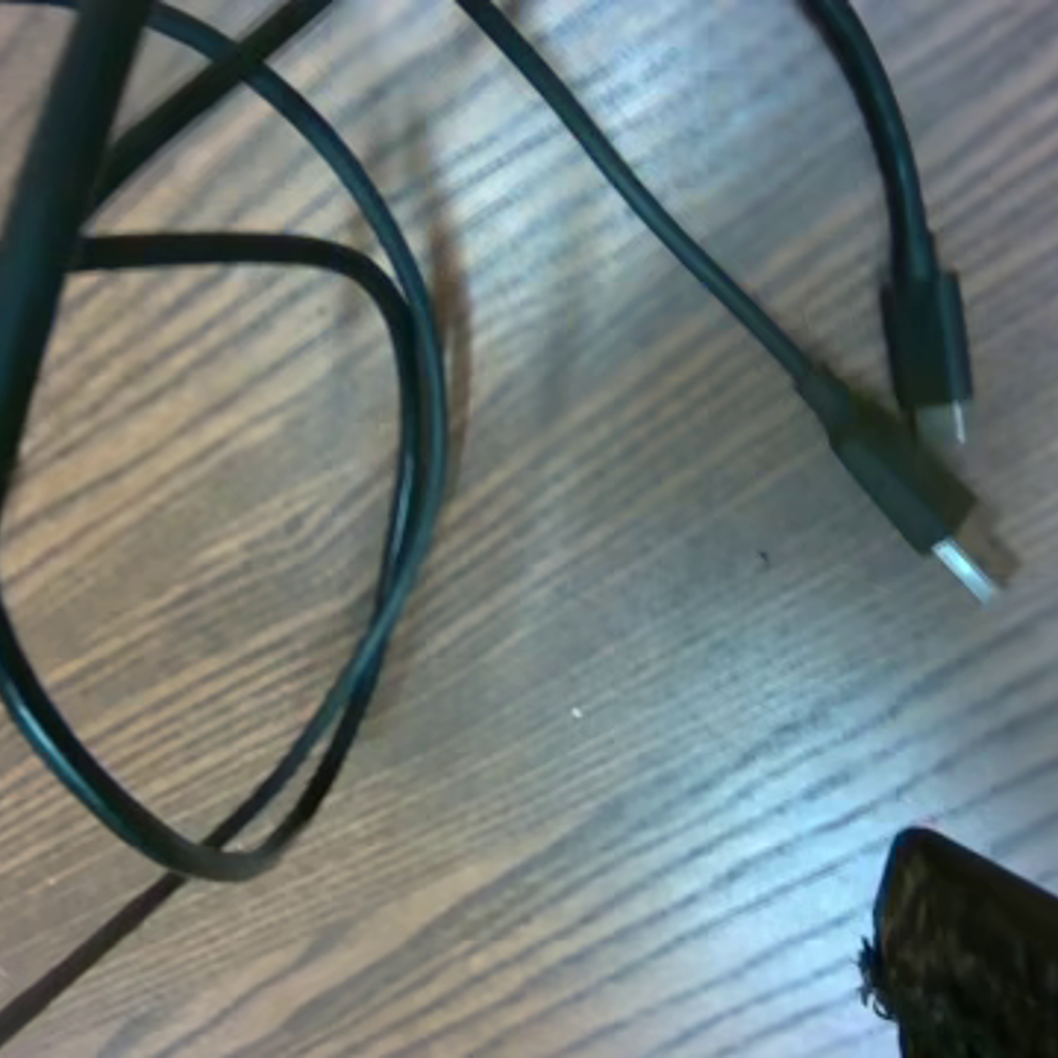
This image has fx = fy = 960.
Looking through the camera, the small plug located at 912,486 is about 16.9 centimeters away.
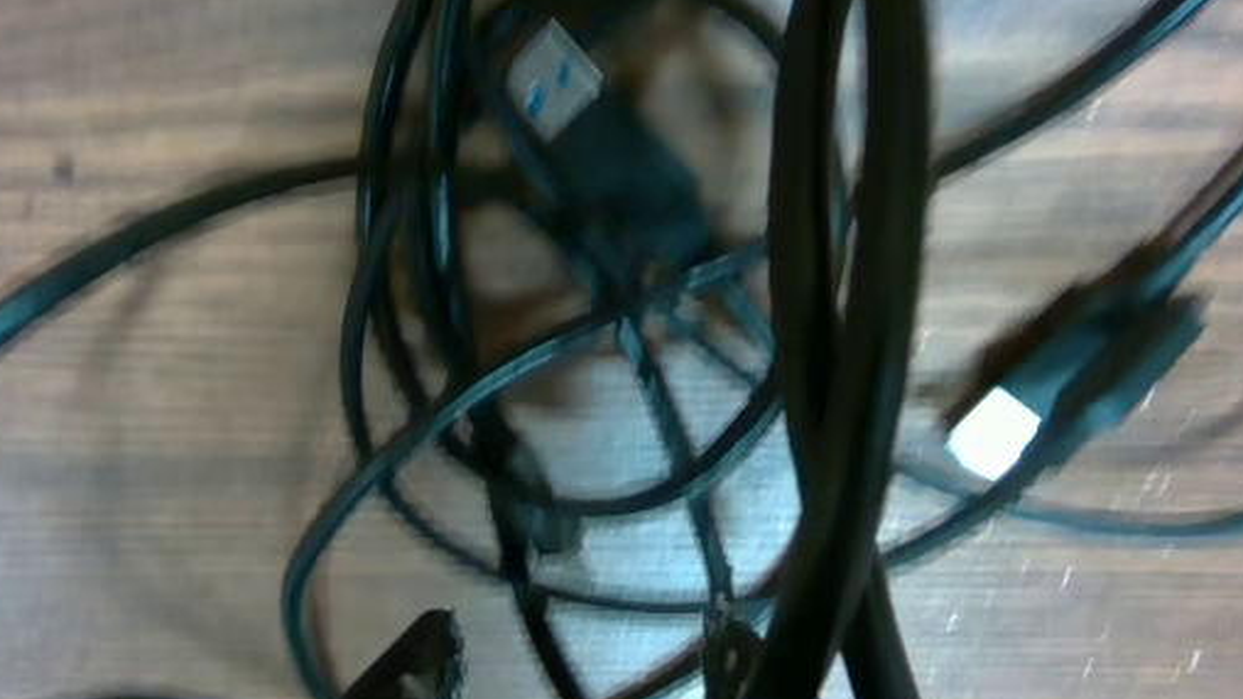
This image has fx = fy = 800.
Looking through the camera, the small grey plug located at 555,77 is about 13.1 centimeters away.
